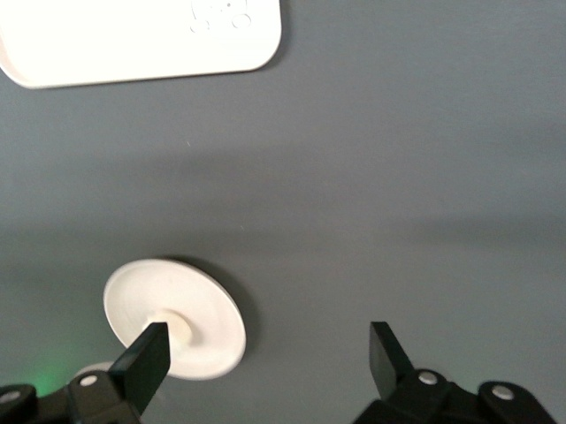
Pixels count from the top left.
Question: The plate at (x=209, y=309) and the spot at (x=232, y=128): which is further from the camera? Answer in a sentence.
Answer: The plate at (x=209, y=309), it's more distant.

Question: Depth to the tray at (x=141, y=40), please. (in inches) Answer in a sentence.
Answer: That's 12.9 inches.

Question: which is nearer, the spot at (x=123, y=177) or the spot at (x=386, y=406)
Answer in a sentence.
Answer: That would be the spot at (x=386, y=406).

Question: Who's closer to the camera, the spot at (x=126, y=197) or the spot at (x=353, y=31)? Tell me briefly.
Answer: the spot at (x=353, y=31)

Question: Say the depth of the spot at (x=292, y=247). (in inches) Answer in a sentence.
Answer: The spot at (x=292, y=247) sits about 15.7 inches away.

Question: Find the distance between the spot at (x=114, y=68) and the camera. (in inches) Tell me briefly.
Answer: Estimated at 13.5 inches.

